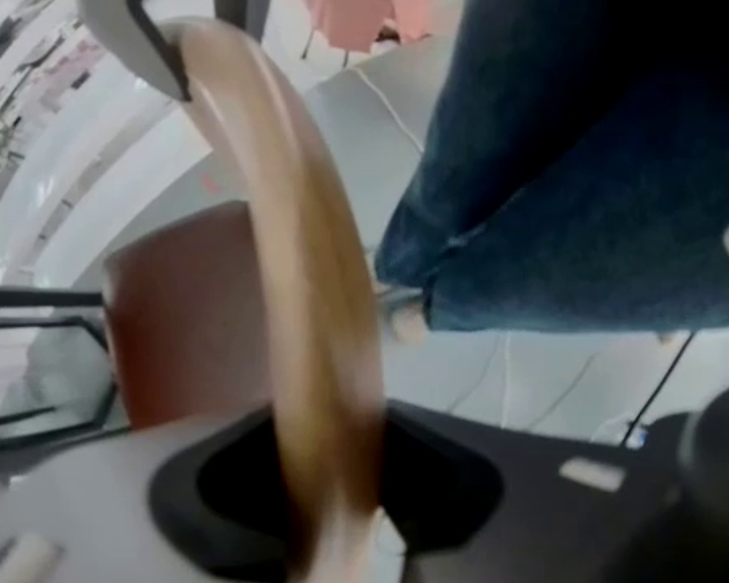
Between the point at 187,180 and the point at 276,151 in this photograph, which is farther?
the point at 187,180

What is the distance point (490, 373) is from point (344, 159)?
2.840ft

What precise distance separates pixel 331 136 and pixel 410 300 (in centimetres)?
65.3

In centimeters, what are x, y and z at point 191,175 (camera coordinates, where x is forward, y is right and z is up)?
(73.2, -65.3, 45.1)

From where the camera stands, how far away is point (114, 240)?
26.57 inches

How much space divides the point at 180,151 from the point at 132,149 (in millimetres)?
392

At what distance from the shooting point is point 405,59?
86.8 centimetres

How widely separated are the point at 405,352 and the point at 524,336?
0.41 meters

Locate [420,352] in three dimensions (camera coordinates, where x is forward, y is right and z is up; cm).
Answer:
(73.9, 17.1, -18.4)

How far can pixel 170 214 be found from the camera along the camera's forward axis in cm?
71.0

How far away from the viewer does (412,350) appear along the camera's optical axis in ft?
2.43

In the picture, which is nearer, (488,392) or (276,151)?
(276,151)

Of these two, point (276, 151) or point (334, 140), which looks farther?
point (334, 140)

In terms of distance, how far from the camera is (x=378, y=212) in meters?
0.79

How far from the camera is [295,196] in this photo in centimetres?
7.4

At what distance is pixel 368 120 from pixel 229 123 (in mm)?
940

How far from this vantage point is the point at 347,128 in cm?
80.7

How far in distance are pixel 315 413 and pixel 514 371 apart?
880 millimetres

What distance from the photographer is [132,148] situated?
87.1 centimetres

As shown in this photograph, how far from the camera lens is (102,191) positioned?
82.2 centimetres

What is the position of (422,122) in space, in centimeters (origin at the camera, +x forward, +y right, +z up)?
(83.3, 24.5, 65.0)
